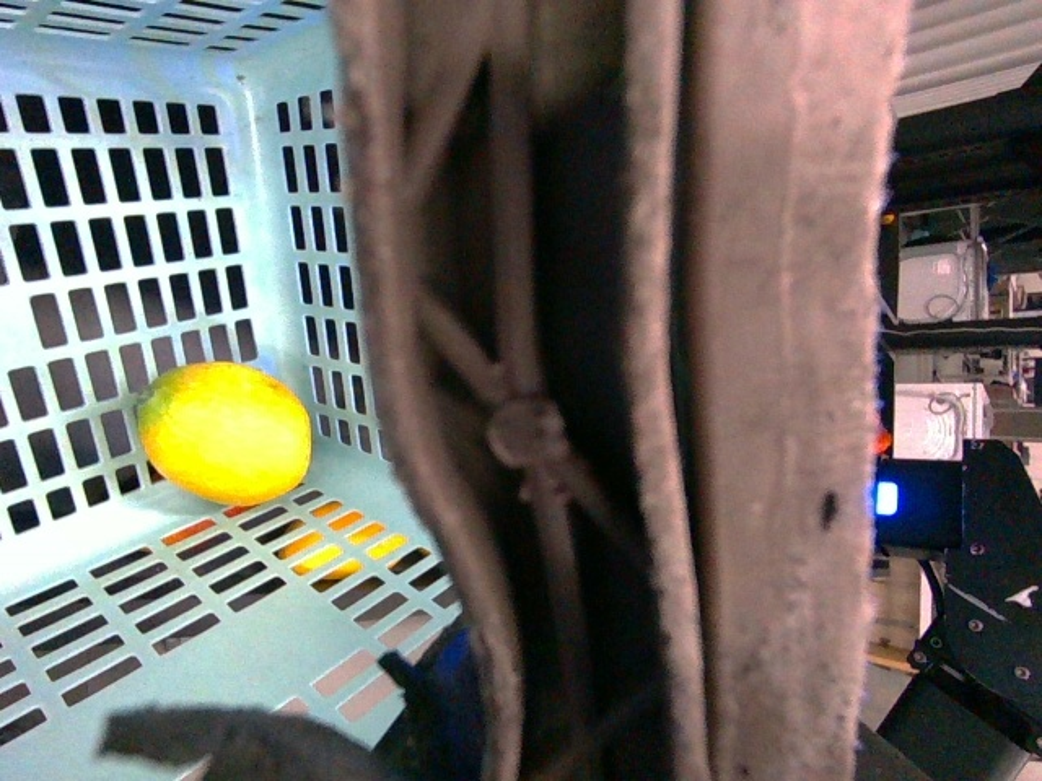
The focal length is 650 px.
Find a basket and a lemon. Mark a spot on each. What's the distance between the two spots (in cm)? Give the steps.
Basket: at (175, 212), depth: about 29.2 cm
Lemon: at (225, 431), depth: about 28.2 cm
Gap across the image: about 10.3 cm
Depth gap = 29.2 - 28.2 = 1.0 cm
Distance = sqrt(gap across the image^2 + depth gap^2) = sqrt(10.3^2 + 1.0^2) = 10.3 cm
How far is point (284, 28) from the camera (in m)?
0.261
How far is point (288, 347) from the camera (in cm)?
34.6
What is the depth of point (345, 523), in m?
0.315
